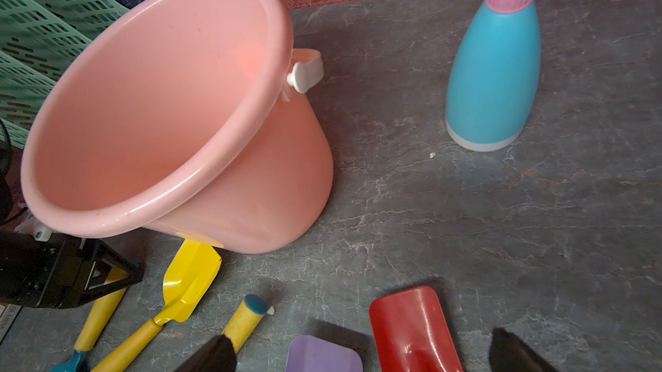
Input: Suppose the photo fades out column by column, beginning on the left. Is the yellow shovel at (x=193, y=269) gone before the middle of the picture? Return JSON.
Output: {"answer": "yes"}
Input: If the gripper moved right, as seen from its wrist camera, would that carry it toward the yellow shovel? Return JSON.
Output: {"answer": "no"}
